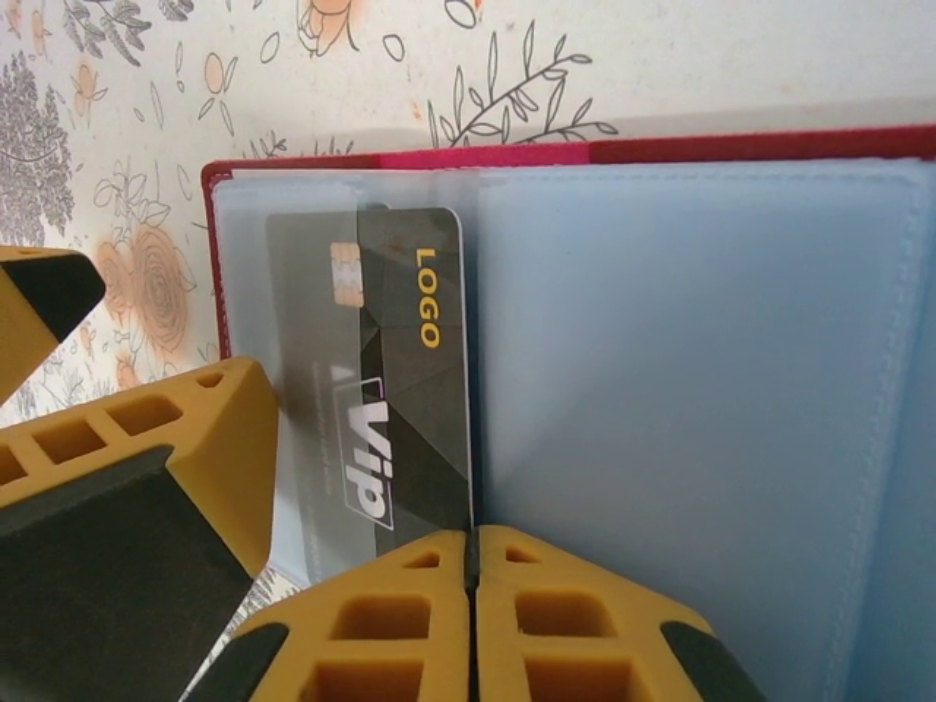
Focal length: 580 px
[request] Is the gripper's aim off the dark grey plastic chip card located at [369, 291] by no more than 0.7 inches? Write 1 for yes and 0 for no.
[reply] 0
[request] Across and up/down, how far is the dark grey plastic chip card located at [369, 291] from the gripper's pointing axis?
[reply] left 1.8 centimetres, up 3.6 centimetres
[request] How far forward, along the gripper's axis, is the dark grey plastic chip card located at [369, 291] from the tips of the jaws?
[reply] 2.7 centimetres
